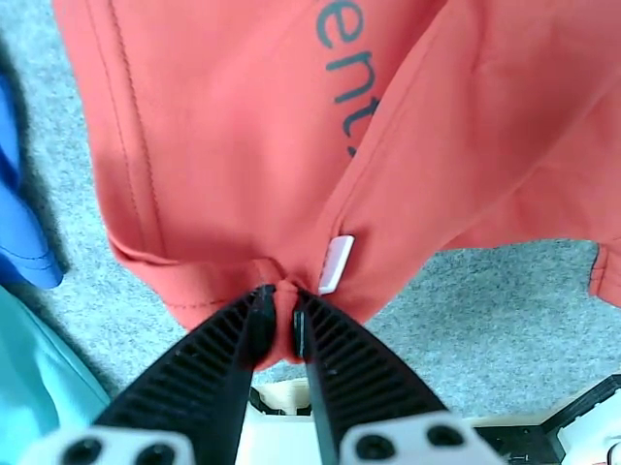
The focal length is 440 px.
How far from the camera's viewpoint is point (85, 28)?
0.138 metres

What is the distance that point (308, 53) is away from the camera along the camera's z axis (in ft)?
0.468

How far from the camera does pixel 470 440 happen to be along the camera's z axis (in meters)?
0.073

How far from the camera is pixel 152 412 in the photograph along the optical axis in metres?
0.082

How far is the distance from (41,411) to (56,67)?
0.177 meters

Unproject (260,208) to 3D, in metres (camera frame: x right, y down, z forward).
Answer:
(-0.015, -0.007, 0.169)

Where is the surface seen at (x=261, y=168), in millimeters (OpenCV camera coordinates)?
(-14, -22, 162)

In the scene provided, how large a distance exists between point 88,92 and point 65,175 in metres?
0.049

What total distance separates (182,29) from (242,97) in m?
0.027

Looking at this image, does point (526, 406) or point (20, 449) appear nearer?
point (20, 449)

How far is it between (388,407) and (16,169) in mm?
168

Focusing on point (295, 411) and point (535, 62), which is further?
point (295, 411)

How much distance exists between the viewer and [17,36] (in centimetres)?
15.1

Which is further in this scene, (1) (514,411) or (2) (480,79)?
(1) (514,411)

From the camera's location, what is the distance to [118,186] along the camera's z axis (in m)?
0.162

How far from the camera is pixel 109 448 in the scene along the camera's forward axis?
70mm

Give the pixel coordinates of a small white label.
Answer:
[337,263]

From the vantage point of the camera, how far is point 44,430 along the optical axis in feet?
0.765
